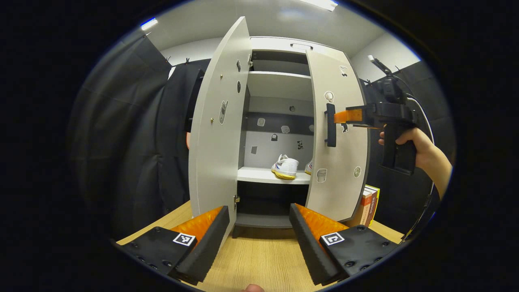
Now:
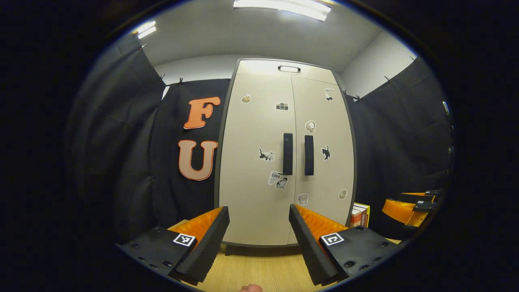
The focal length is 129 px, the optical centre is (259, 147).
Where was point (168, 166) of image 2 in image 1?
[175, 144]
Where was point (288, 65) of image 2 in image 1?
[300, 43]
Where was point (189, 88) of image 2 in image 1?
[196, 67]
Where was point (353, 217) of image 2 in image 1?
[364, 198]
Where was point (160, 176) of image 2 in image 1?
[167, 155]
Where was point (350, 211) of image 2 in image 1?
[361, 192]
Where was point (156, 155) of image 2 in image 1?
[163, 134]
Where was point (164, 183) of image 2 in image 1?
[171, 162]
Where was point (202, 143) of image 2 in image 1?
hidden
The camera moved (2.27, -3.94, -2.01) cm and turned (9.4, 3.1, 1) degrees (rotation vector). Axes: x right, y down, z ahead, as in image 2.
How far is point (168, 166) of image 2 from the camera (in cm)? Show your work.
In image 1: (175, 144)
Lens distortion: too large to triangulate
Depth by eye ≈ 80.9 cm
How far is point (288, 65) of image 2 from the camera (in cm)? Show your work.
In image 1: (300, 43)
Lens distortion: too large to triangulate
Depth by eye ≈ 52.4 cm
